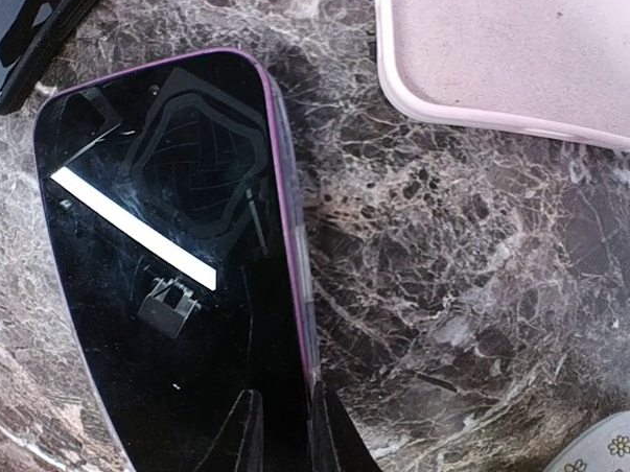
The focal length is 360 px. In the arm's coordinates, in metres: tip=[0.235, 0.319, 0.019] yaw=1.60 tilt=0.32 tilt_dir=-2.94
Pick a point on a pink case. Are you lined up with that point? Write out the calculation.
Pink case: at (512, 51)
Where the gripper would land: (287, 404)
Gap right in the picture: about 0.069 m
Gap up in the picture: about 0.103 m
Picture right, in the arm's axes = (cos(yaw), sin(yaw)) = (cos(1.60), sin(1.60)) = (-0.029, 1.000)
Picture up, in the arm's axes = (-sin(yaw), cos(yaw)) = (-1.000, -0.029)
Move = gap right * picture right + gap up * picture up = 0.069 * (-0.029, 1.000) + 0.103 * (-1.000, -0.029) = (-0.105, 0.066) m
Goal = tip + move = (0.235, 0.319) + (-0.105, 0.066) = (0.130, 0.385) m
Distance to move = sqrt((-0.105)^2 + 0.066^2) = 0.124 m
Lined up (within 0.02 m)? 0.124 >= 0.02, so no
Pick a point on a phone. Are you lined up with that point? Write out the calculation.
Phone: at (18, 15)
Where the gripper would land: (287, 404)
Gap right in the picture: about -0.095 m
Gap up in the picture: about 0.126 m
Picture right, in the arm's axes = (cos(yaw), sin(yaw)) = (cos(1.60), sin(1.60)) = (-0.029, 1.000)
Picture up, in the arm's axes = (-sin(yaw), cos(yaw)) = (-1.000, -0.029)
Move = gap right * picture right + gap up * picture up = -0.095 * (-0.029, 1.000) + 0.126 * (-1.000, -0.029) = (-0.123, -0.099) m
Goal = tip + move = (0.235, 0.319) + (-0.123, -0.099) = (0.112, 0.220) m
Distance to move = sqrt((-0.123)^2 + (-0.099)^2) = 0.158 m
Lined up (within 0.02 m)? 0.158 >= 0.02, so no
